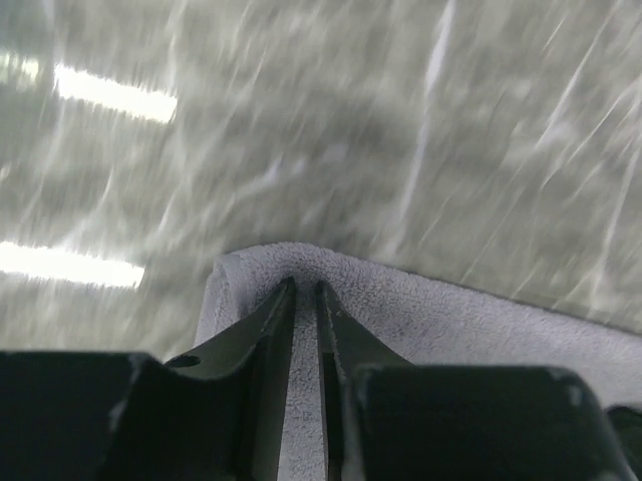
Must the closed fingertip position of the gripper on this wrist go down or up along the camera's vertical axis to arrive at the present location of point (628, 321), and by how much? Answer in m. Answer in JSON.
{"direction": "down", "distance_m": 0.023}

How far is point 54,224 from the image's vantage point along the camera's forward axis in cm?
12.8

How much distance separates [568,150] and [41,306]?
0.21 meters

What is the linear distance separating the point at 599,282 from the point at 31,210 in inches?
9.53

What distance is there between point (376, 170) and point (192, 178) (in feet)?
0.22

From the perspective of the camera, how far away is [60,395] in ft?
0.10

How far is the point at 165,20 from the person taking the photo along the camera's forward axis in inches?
4.74

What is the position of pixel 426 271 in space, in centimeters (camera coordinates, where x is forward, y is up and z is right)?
(16.6, -1.2, 4.5)

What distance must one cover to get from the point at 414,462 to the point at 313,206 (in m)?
0.12

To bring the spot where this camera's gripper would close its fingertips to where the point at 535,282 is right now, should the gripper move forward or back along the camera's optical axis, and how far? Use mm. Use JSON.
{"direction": "forward", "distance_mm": 32}

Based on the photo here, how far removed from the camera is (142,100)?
12.5cm

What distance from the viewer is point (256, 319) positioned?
103 millimetres

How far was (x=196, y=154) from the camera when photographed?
0.13 metres

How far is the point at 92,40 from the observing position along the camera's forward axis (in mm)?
117

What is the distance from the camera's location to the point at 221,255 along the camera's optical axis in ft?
0.47

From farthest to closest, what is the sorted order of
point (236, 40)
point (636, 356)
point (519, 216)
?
point (636, 356) > point (519, 216) > point (236, 40)

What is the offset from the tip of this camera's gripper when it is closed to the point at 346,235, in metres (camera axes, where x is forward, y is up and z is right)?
(0.004, 0.020, 0.016)

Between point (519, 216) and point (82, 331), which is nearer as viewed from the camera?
point (82, 331)

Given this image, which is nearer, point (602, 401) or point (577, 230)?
point (577, 230)

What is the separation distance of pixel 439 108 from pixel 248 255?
91mm

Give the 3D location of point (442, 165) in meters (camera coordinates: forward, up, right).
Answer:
(0.155, 0.031, 0.049)

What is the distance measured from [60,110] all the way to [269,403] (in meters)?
0.11

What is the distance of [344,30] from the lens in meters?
0.13

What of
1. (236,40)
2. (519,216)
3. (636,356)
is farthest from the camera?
(636,356)

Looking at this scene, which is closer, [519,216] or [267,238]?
[267,238]

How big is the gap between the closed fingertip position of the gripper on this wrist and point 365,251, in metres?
0.03

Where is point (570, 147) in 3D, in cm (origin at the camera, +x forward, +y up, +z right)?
(16.7, 4.1, 10.8)
